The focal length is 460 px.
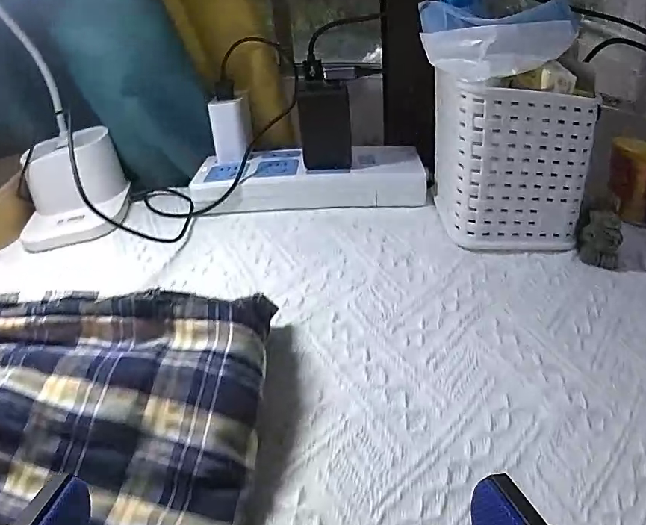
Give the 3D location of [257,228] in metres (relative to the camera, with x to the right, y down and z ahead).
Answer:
(-0.049, -0.026, 0.342)

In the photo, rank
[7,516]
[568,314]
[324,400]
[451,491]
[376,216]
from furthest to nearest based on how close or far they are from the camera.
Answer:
[376,216] → [568,314] → [324,400] → [451,491] → [7,516]

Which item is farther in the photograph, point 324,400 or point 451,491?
point 324,400

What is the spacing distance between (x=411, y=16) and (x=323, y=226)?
0.650 ft

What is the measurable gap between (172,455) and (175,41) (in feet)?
0.97

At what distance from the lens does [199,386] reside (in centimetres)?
17.9

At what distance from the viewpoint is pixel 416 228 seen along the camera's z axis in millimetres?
330

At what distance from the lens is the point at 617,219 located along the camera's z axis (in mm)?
267

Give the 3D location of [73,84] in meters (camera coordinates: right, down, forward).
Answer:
(-0.202, -0.160, 0.326)

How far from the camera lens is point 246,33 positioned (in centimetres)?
33.5

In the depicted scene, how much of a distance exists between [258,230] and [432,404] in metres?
0.19

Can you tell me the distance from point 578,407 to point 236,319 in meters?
0.17

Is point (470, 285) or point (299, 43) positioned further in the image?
point (299, 43)

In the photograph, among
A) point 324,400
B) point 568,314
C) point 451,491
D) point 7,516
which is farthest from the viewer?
point 568,314

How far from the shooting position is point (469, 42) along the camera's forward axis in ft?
0.78

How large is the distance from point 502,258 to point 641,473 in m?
0.17

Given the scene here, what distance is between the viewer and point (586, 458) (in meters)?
0.17

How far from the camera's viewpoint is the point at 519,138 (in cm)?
25.5

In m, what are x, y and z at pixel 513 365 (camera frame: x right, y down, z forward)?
(0.099, 0.049, 0.219)

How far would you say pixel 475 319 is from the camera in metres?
0.25

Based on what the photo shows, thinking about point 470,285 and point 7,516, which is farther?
point 470,285

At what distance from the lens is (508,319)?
0.25 meters

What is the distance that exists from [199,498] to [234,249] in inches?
7.71
